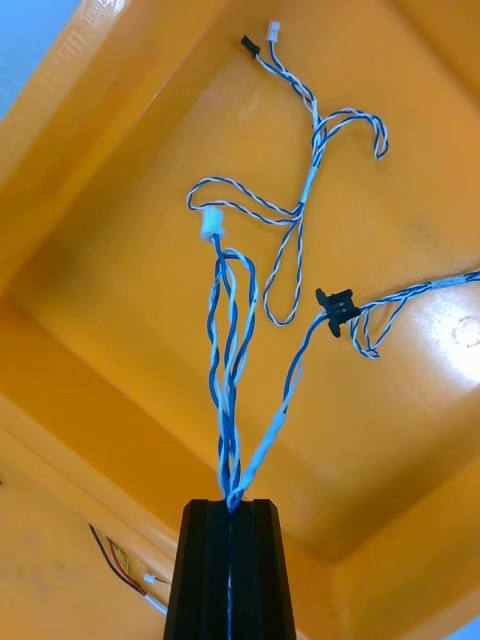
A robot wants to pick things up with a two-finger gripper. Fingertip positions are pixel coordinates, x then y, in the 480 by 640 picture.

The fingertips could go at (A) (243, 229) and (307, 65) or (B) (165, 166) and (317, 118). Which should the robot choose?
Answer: A

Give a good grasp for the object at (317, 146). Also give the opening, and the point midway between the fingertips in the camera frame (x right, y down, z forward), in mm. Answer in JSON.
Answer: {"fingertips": [[259, 234], [315, 70]], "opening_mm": 88, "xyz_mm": [30, -89, 214]}

